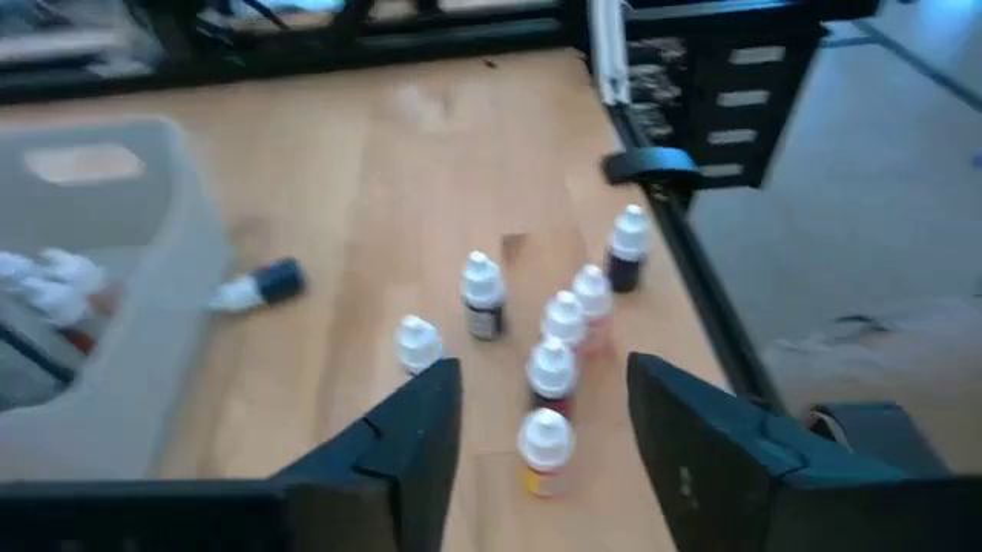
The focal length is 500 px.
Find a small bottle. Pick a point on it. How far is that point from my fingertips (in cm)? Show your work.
Where the fingertips would meet: pixel (541, 367), depth: about 11.0 cm
Small bottle: pixel (547, 442), depth: about 16.5 cm
Forward = object depth - fingertip depth = 16.5 - 11.0 = 5.5 cm
Right of the fingertips: about 0.7 cm
Down from the fingertips: about 3.5 cm
Distance = sqrt(forward^2 + right^2 + down^2) = sqrt(5.5^2 + 0.7^2 + 3.5^2) = 6.6 cm
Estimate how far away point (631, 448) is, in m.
0.203
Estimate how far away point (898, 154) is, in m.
1.625
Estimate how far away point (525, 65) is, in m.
0.445
